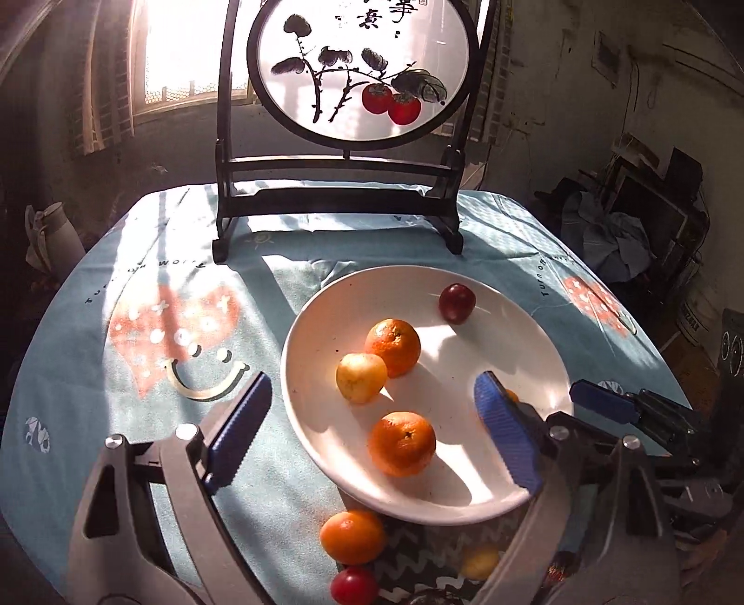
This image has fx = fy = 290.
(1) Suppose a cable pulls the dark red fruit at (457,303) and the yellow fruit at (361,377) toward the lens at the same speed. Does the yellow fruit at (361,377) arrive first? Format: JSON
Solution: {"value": "yes"}
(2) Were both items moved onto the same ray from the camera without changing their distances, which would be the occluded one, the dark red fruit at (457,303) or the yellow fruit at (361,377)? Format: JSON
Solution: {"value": "the dark red fruit"}
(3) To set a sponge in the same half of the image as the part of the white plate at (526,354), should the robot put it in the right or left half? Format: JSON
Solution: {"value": "right"}
